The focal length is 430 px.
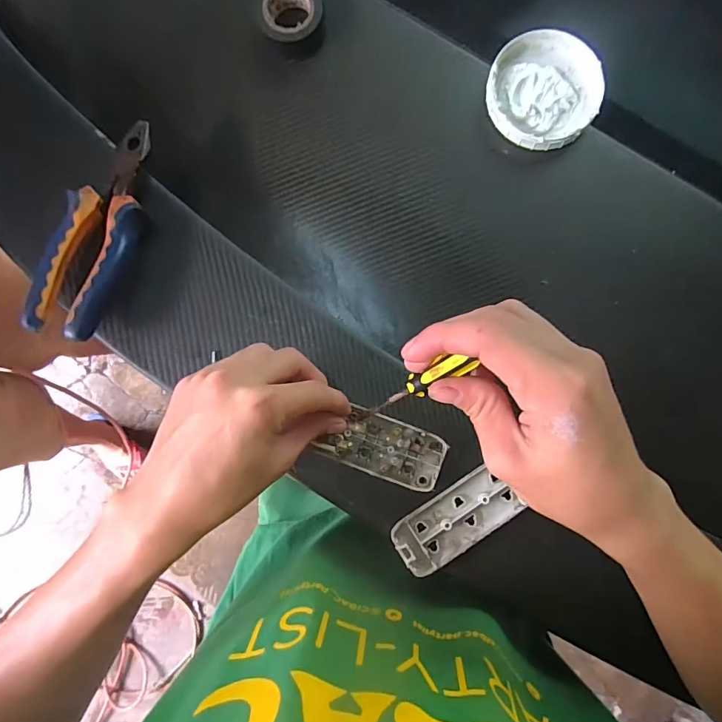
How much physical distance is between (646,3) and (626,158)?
0.425 ft

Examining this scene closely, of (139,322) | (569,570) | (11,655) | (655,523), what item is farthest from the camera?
(139,322)

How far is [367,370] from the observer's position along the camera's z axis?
0.34 meters

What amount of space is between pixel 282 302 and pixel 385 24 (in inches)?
10.71

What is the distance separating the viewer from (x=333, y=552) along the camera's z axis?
1.155 feet

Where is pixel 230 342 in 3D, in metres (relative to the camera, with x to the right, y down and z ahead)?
(-0.101, -0.013, 0.349)

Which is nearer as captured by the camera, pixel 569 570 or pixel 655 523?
pixel 655 523

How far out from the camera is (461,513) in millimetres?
316

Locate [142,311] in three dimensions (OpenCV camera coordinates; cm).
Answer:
(-16.9, -3.7, 35.2)

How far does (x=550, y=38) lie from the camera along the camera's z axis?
1.231 feet

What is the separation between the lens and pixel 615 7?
37.8 cm

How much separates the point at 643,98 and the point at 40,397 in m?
0.95

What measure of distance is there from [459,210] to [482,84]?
4.26 inches

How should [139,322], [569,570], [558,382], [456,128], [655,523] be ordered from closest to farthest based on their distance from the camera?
[558,382], [655,523], [569,570], [139,322], [456,128]

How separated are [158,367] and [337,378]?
137 mm

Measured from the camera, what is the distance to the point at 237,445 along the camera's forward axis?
0.24 m

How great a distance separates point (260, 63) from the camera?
0.41 metres

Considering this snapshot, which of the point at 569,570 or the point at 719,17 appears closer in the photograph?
the point at 569,570

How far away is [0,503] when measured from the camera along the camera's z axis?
1312 millimetres

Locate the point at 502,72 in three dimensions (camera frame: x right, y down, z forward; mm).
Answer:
(126, -250, 382)

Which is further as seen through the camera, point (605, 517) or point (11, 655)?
point (11, 655)

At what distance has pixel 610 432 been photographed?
0.617 ft

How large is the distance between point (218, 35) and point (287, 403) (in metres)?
0.37
